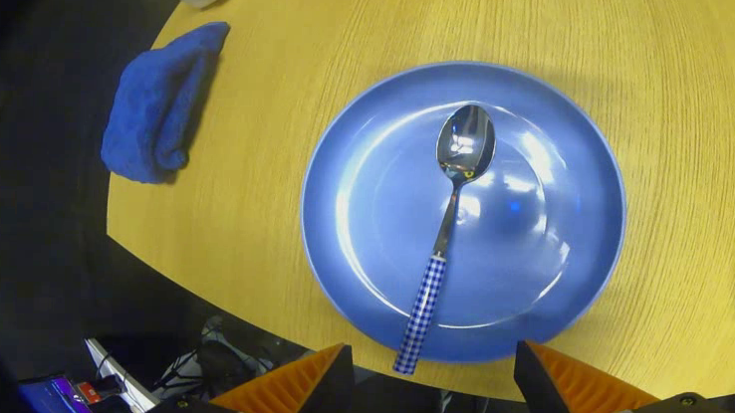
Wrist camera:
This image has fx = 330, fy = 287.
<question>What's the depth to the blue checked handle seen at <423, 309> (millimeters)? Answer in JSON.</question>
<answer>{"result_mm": 190}</answer>
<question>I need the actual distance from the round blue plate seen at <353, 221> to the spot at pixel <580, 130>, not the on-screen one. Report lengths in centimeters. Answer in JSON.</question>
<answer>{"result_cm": 16.5}</answer>
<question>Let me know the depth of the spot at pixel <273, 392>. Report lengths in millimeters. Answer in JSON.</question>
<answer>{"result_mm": 97}</answer>
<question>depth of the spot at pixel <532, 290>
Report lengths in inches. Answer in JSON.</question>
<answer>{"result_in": 7.2}</answer>
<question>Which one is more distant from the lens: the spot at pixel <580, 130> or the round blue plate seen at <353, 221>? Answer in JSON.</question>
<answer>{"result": "round blue plate seen at <353, 221>"}</answer>
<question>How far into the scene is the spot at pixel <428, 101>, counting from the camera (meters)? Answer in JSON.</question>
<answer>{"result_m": 0.208}</answer>
